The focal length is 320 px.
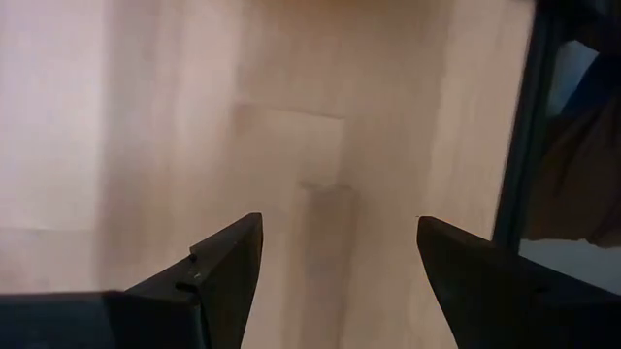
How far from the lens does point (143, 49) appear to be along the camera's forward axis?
0.12 meters

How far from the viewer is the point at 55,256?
118 millimetres

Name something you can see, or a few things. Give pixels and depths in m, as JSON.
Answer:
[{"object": "loose tan block", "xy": [326, 228], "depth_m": 0.146}]

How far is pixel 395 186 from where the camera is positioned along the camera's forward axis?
0.501 feet

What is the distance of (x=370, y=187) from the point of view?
14.9 cm

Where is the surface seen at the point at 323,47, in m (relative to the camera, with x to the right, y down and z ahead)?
(0.004, -0.056, 0.135)

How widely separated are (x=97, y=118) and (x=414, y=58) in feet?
0.45

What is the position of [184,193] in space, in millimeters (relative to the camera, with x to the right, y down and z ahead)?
(-52, 6, 128)

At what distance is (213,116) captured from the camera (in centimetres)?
12.7

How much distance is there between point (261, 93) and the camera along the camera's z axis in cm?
13.0

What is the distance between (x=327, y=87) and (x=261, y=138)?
0.119 feet

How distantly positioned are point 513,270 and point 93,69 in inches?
5.71

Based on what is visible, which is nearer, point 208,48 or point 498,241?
point 208,48

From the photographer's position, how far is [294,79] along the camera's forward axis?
0.13 m

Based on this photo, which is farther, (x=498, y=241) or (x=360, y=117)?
(x=498, y=241)

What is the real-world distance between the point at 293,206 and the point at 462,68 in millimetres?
107

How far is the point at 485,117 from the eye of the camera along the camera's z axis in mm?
162

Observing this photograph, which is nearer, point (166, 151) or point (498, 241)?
point (166, 151)
